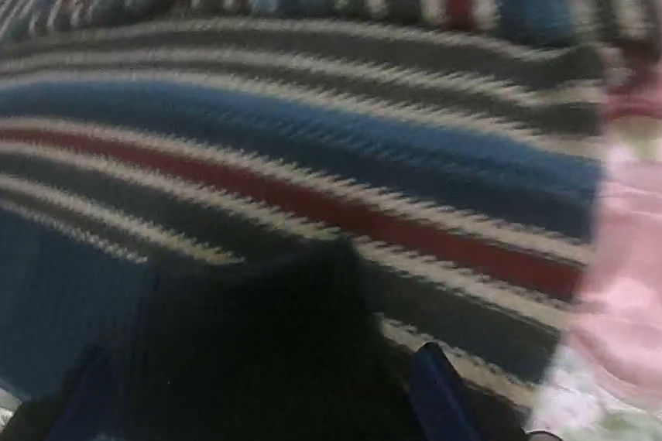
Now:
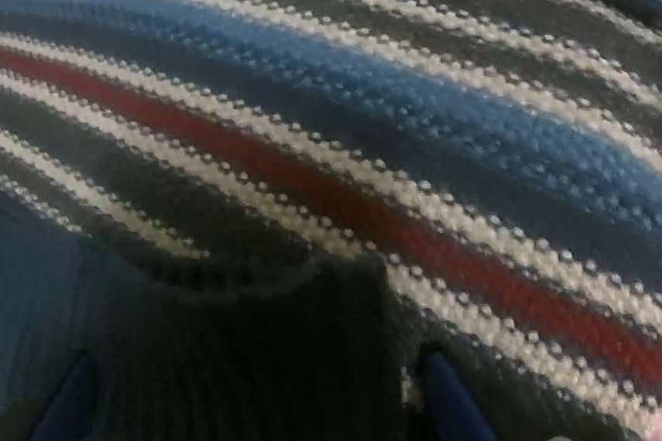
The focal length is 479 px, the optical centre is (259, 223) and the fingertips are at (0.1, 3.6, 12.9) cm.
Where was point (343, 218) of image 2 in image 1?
[330, 220]
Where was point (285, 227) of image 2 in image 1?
[294, 233]
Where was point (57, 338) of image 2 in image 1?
[137, 344]
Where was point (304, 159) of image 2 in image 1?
[302, 186]
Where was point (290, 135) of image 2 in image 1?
[291, 171]
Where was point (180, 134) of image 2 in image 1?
[215, 181]
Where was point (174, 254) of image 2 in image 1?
[220, 264]
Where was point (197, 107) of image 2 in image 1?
[224, 161]
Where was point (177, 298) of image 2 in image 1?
[220, 288]
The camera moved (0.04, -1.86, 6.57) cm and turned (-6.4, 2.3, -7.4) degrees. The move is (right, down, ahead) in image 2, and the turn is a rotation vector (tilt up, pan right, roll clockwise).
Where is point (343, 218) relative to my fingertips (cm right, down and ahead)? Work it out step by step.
Match in image 1: (330, 220)
Lens distortion: small
Corrected for the turn = (330, 220) rotated by (6.4, -2.3, 7.4) degrees = (314, 175)
Disparity in y = 175 - 218 = -43 px
Pixels from centre = 175 - 223 = -48 px
Depth = (focal length * move down - pixels from centre * move ahead) / disparity = (479 * (-1.86) - (-48) * 6.57) / (-43) = (-890.94 - (-315.36)) / (-43) = -575.58 / (-43) = 13.4 cm
Right of the camera = (x - centre x) * depth / focal length = (343 - 259) * 13.4 / 479 = 2.3 cm
Down from the camera = (y - centre y) * depth / focal length = (218 - 223) * 13.4 / 479 = -0.1 cm
Offset = (right, down, depth) - fingertips = (2.3, -0.1, 13.4) - (0.1, 3.6, 12.9) = (2.2, -3.7, 0.5) cm
Between the fingers? no
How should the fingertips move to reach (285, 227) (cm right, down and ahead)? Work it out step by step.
Match in image 1: (294, 233)
Lens distortion: small
Corrected for the turn = (294, 233) rotated by (6.4, -2.3, 7.4) degrees = (277, 183)
Disparity in y = 183 - 227 = -44 px
Pixels from centre = 183 - 223 = -40 px
Depth = (focal length * move down - pixels from centre * move ahead) / disparity = (479 * (-1.86) - (-40) * 6.57) / (-44) = (-890.94 - (-262.8)) / (-44) = -628.14 / (-44) = 14.3 cm
Right of the camera = (x - centre x) * depth / focal length = (285 - 259) * 14.3 / 479 = 0.8 cm
Down from the camera = (y - centre y) * depth / focal length = (227 - 223) * 14.3 / 479 = 0.1 cm
Offset = (right, down, depth) - fingertips = (0.8, 0.1, 14.3) - (0.1, 3.6, 12.9) = (0.7, -3.5, 1.4) cm
Between the fingers? no
